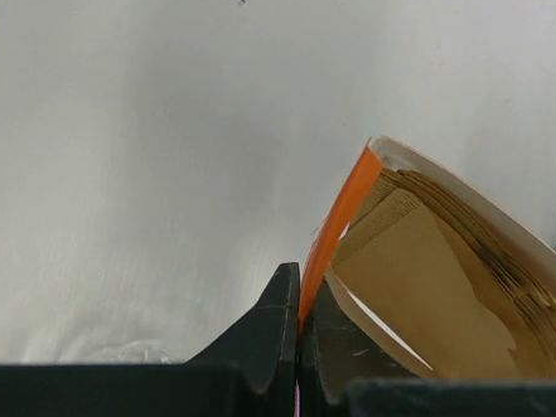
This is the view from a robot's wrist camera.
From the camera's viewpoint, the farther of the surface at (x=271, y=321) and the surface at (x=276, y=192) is the surface at (x=276, y=192).
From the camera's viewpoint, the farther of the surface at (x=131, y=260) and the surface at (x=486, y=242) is the surface at (x=131, y=260).
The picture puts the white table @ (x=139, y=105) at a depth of 34 cm.
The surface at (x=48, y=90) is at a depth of 33 cm.
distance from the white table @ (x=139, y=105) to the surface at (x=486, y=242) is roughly 26 cm
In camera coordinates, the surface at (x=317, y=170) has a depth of 36 cm.
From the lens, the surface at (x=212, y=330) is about 36 cm away.
